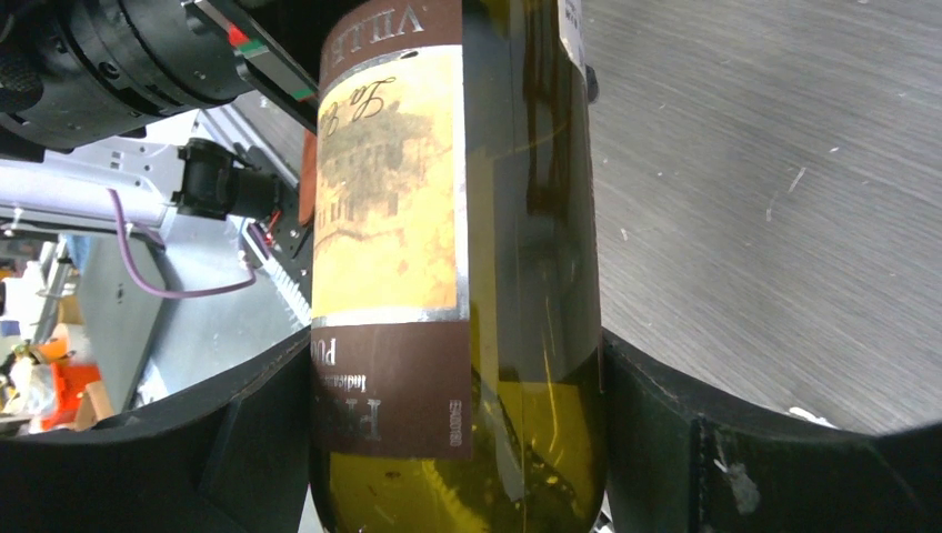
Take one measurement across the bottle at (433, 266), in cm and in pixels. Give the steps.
Real size: about 6.5 cm
Edge pixels: (313, 266), (597, 266)
Size in pixels = 597 - 313 = 284 px
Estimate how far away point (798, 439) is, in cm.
5.0
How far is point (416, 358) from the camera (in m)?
0.09
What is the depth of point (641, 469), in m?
0.09
